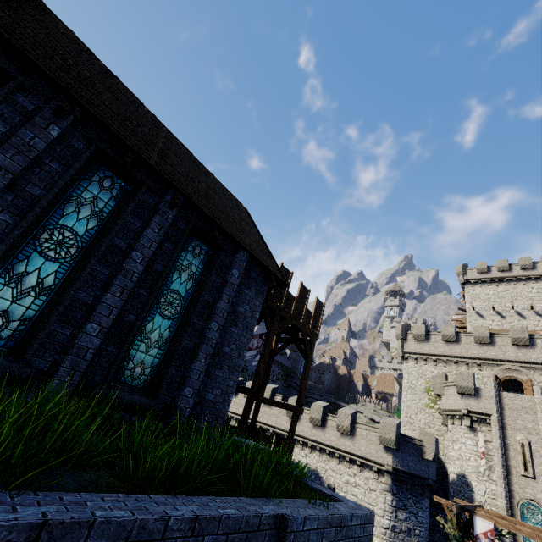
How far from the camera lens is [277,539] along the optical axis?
380 centimetres

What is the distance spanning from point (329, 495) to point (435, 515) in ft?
87.1

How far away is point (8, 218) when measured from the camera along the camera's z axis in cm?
530

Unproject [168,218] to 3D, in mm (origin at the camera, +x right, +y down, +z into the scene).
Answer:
(-2874, -1491, 7633)

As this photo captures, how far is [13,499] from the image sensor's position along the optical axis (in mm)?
2166

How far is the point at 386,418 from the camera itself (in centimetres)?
2389

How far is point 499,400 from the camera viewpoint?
2342 centimetres

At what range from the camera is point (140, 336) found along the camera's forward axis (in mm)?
7141

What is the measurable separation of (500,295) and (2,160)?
52.2m

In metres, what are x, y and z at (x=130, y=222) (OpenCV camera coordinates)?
(-3.65, -1.27, 7.05)

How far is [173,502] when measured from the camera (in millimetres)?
3072

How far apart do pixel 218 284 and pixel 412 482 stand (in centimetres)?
2480

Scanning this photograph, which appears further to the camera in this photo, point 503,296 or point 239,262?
point 503,296

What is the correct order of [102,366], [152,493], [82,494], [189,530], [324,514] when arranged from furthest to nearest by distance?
[102,366], [324,514], [152,493], [189,530], [82,494]

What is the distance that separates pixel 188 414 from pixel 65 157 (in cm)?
703

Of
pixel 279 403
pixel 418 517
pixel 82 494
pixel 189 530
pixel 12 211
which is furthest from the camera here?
pixel 418 517

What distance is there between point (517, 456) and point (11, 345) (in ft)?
104

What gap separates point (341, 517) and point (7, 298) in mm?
7569

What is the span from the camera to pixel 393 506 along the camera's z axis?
2117 cm

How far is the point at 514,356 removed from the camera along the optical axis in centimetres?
2669

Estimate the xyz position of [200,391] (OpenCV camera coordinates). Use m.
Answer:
(-2.16, 3.68, 8.27)

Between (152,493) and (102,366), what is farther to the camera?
(102,366)

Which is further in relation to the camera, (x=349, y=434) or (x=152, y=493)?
(x=349, y=434)
